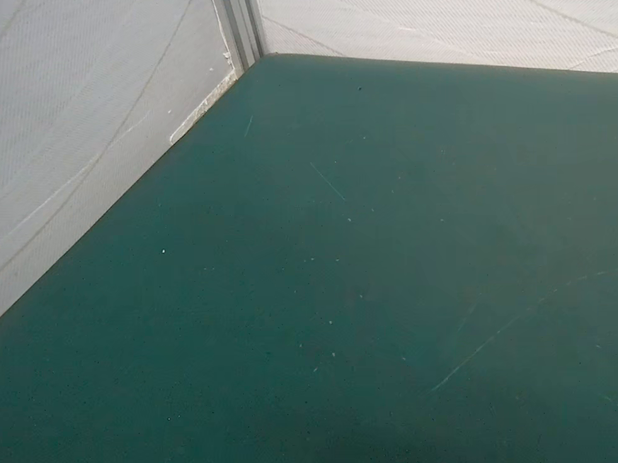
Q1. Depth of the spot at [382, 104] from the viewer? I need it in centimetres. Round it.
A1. About 35 cm from the camera.

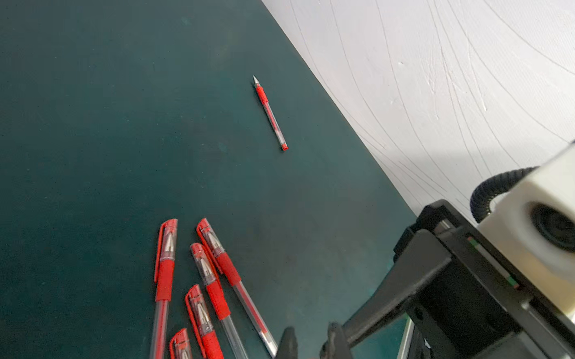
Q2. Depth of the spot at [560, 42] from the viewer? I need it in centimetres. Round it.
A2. About 43 cm from the camera.

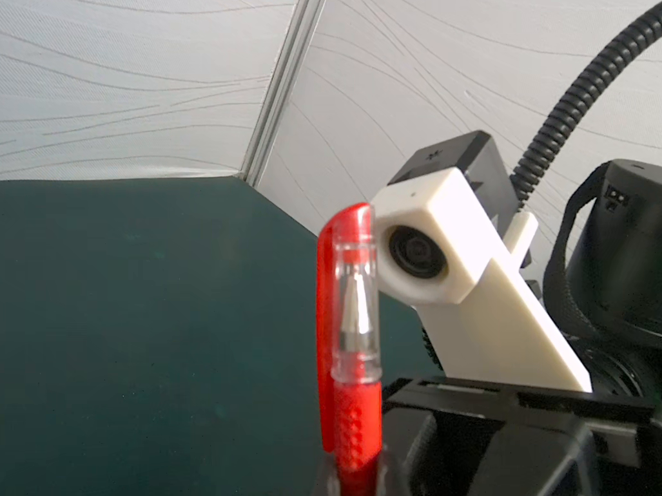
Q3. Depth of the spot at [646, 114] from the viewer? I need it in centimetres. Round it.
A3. About 51 cm from the camera.

